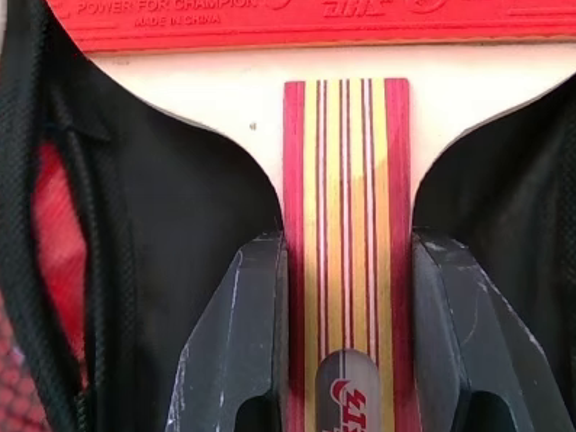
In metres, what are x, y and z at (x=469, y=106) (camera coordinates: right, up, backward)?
(0.036, 0.022, -0.112)

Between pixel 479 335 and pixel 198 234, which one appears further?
pixel 198 234

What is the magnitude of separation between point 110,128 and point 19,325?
0.05 m

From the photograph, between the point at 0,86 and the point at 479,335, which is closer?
the point at 479,335

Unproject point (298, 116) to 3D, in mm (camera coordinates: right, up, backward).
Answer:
(2, 20, -114)

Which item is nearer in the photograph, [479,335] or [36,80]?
[479,335]

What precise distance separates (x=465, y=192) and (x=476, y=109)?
2.2 centimetres

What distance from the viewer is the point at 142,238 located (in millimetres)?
136

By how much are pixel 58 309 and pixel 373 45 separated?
0.301ft

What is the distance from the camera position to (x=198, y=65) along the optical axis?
0.12 m

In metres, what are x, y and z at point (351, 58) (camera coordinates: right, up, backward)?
(0.013, 0.032, -0.117)

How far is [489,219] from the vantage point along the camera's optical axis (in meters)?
0.13

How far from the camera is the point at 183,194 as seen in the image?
13.6 cm

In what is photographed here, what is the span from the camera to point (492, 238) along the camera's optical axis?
125mm

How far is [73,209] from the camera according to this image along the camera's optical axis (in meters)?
0.14

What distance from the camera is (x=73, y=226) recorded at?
13.4 centimetres

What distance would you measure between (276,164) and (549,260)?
0.06 meters

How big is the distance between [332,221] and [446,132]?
0.091ft

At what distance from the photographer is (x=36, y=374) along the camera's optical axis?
0.428 feet

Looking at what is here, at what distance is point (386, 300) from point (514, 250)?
0.113ft

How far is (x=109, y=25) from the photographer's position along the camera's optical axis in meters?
0.12
